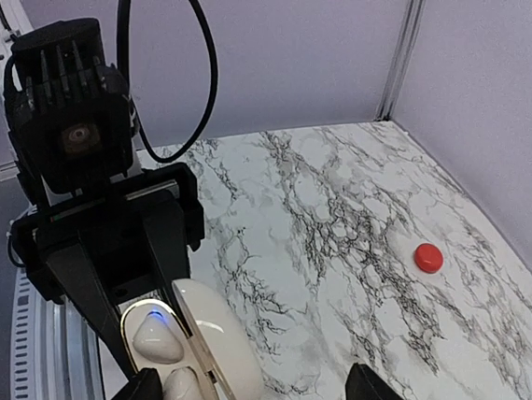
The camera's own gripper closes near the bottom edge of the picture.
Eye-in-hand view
move needed by the fingertips to reach the case at <128, 317>, gripper frame

46 mm left, 10 mm up and 20 mm forward from the fingertips.

